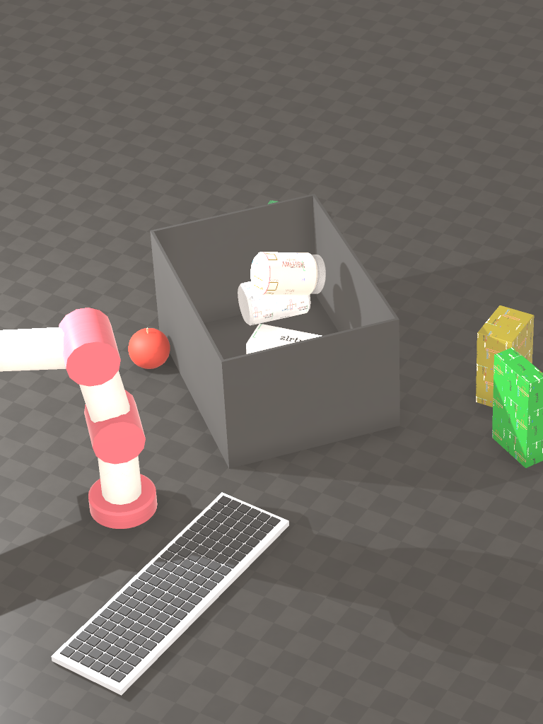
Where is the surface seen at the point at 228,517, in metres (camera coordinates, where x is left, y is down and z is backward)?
(0.068, 0.245, -3.407)

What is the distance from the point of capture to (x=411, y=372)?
146.11 inches

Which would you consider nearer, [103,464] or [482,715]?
[482,715]

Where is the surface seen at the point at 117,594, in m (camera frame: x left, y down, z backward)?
(0.234, 0.354, -3.282)

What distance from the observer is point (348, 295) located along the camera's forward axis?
145.50 inches

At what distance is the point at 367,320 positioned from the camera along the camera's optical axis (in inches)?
142.55

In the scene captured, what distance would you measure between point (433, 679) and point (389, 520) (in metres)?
0.35

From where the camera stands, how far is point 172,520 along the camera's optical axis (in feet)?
11.26

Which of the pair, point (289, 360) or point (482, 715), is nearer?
point (482, 715)

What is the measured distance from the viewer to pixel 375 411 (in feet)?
11.69

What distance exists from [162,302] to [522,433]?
68.5cm

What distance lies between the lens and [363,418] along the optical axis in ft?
11.69

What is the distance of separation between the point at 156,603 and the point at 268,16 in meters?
1.87

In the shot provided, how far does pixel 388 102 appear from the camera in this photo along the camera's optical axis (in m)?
4.43

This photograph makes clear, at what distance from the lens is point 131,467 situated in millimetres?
3380

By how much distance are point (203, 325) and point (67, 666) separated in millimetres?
618

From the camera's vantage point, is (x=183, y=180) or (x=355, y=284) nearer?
(x=355, y=284)

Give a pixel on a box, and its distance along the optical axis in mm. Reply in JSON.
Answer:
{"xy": [518, 407], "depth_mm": 3447}

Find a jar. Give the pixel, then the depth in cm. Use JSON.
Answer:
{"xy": [288, 273], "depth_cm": 360.4}
